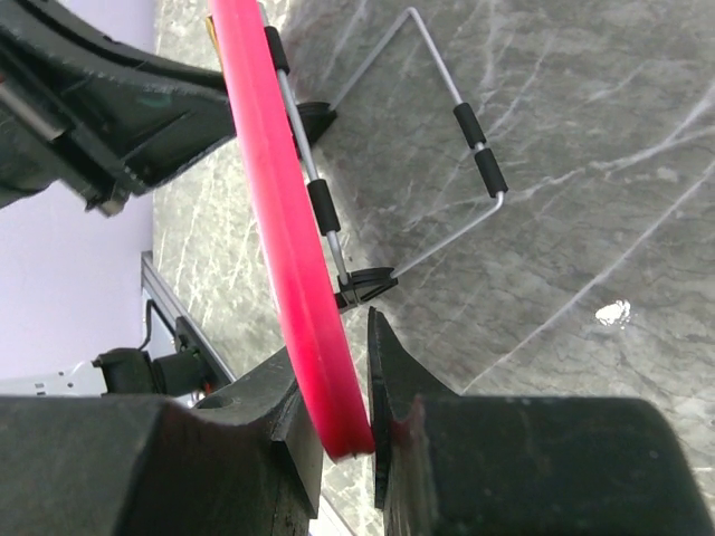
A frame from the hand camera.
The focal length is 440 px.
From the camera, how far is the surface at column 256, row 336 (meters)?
about 0.520 meters
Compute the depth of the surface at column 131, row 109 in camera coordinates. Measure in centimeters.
about 22.3 centimeters
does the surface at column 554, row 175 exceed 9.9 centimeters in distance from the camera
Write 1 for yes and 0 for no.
1
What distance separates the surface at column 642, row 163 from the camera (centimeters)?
about 20.1 centimeters
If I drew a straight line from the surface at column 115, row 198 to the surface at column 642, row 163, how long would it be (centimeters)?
about 26.5 centimeters
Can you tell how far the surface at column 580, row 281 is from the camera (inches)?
about 9.0 inches
